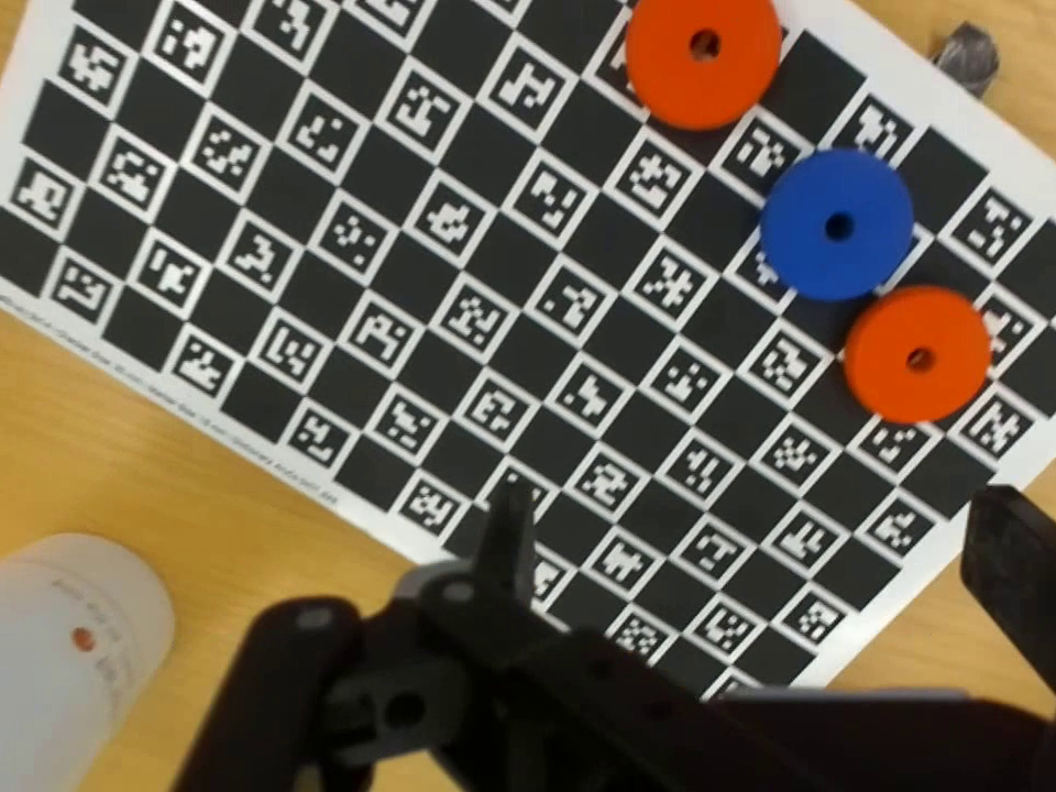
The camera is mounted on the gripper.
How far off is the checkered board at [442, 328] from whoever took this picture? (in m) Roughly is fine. 0.23 m
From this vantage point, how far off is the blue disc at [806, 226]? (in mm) 204 mm
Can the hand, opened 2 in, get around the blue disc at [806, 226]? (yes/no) yes
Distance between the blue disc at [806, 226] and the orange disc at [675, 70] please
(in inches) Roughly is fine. 2 in
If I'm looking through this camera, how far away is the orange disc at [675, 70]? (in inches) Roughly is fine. 8 in
